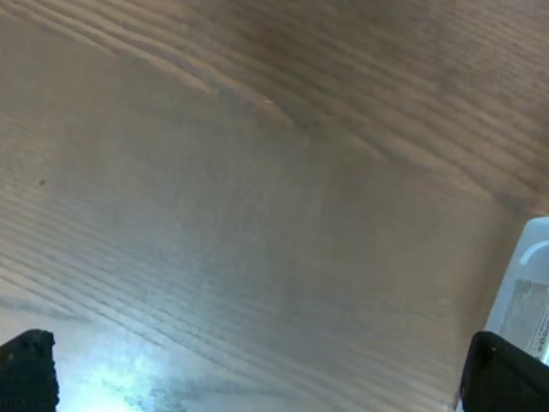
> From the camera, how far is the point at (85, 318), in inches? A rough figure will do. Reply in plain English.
Around 14 inches.
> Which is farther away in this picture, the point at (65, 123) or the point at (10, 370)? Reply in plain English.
The point at (65, 123) lies farther out.
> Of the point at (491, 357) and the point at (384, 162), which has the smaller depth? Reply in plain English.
Pretty sure it's the point at (491, 357).
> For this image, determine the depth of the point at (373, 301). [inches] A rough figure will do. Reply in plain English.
The depth is 15 inches.
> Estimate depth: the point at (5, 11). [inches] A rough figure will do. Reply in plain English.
Around 14 inches.
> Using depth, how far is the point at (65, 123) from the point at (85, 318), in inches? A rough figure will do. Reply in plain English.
It's about 5 inches.
